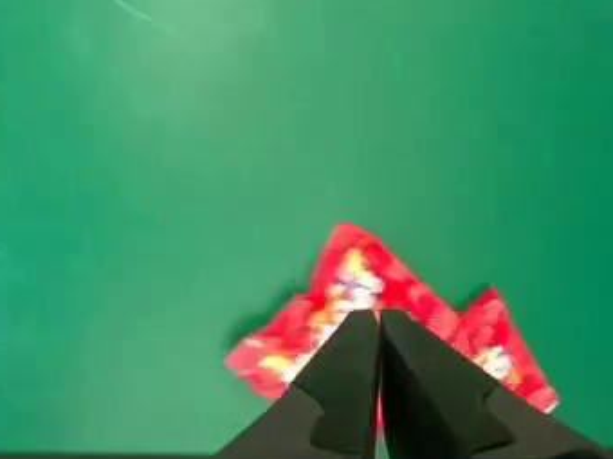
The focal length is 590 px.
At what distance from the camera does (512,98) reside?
26.8 cm

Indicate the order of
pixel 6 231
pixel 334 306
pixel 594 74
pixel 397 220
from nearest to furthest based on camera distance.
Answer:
pixel 6 231, pixel 334 306, pixel 397 220, pixel 594 74

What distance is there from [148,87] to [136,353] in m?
0.103

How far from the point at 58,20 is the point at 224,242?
0.100m

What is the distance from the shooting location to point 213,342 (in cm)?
23.9

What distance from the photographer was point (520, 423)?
0.206 feet

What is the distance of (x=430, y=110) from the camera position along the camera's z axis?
0.839ft

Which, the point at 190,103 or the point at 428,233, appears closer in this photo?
the point at 190,103

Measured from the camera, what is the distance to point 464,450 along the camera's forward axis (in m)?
0.059

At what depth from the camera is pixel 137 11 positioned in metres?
0.216

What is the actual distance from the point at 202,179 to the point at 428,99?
0.104 m

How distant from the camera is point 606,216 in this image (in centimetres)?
29.2

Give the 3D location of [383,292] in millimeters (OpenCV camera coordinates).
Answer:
(32, 27, 246)

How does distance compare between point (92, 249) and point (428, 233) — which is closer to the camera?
point (92, 249)

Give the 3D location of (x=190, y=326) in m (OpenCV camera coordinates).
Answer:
(-0.046, 0.039, 0.236)

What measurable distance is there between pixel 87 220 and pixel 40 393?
6.8 centimetres

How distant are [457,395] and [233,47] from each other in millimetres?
188

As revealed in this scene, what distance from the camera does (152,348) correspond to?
0.232m

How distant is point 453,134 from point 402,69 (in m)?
0.037

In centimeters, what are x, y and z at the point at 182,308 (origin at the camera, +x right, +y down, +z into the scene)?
(-4.9, 3.2, 23.4)

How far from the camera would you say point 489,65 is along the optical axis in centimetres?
26.2

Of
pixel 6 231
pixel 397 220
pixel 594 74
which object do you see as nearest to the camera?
pixel 6 231
